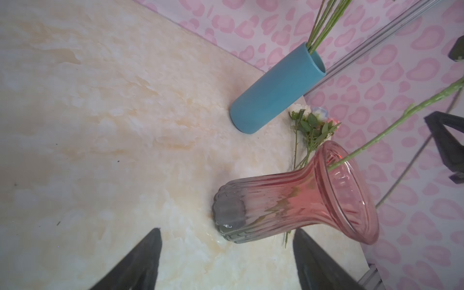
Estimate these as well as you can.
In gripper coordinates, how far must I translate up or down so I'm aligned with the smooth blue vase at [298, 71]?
up: 0.066 m

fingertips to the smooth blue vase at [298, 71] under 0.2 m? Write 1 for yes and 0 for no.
0

